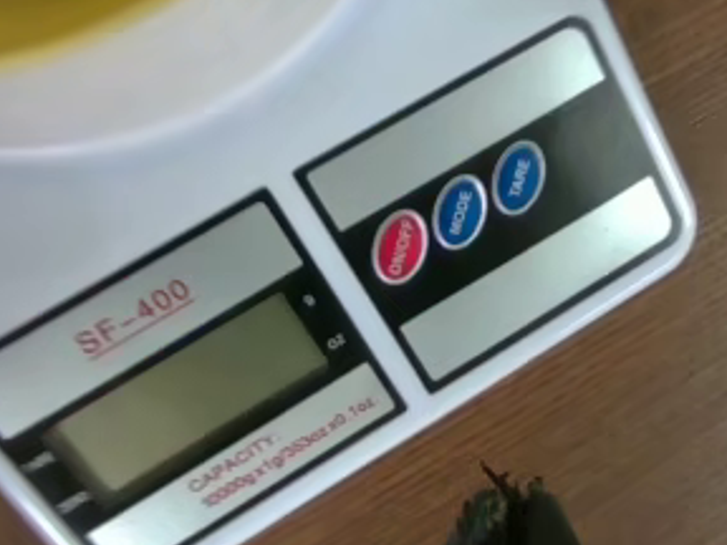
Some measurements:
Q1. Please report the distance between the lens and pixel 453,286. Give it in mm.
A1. 175 millimeters

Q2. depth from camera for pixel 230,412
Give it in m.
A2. 0.177 meters

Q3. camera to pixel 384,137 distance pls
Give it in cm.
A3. 16.7 centimeters

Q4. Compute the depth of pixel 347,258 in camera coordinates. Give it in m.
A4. 0.172 meters

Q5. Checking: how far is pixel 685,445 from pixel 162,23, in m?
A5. 0.154 meters

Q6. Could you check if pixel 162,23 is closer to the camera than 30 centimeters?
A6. yep

